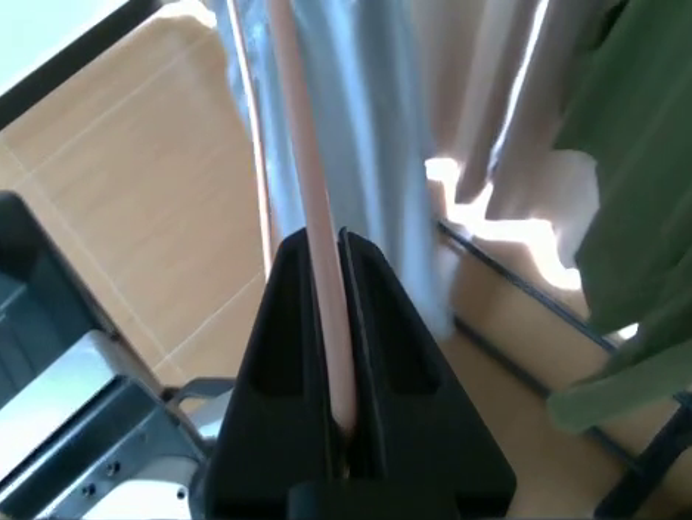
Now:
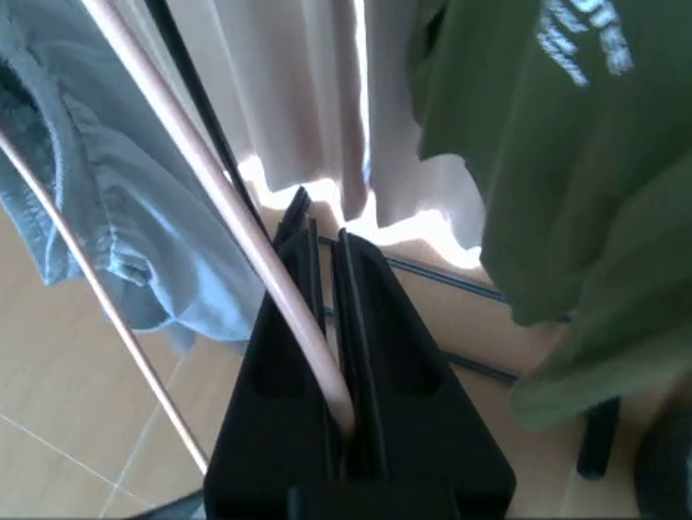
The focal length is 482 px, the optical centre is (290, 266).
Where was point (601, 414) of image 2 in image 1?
[643, 473]
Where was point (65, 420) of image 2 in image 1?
[146, 289]
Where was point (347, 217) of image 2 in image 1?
[458, 201]
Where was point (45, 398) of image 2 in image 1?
[136, 265]
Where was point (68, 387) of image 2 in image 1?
[158, 263]
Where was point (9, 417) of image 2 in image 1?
[103, 270]
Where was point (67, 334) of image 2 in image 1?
[172, 219]
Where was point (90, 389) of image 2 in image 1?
[175, 271]
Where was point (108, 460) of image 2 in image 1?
[169, 334]
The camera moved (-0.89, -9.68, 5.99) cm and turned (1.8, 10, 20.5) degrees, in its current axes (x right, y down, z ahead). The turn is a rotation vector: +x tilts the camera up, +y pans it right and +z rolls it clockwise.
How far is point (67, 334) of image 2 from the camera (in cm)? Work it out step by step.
In image 1: (172, 219)
Lens distortion: small
Without the rotation = (172, 219) rotated by (-1.8, -10, -20.5) degrees = (73, 294)
Shift in y = 294 − 334 = -40 px
Pixels from centre = 294 − 266 = 28 px
Depth = (focal length × move down − pixels from centre × move ahead) ÷ shift = (482 × (-9.68) − 28 × 5.99) ÷ (-40) = (-4665.76 − 167.72) ÷ (-40) = -4833.48 ÷ (-40) = 120.8 cm
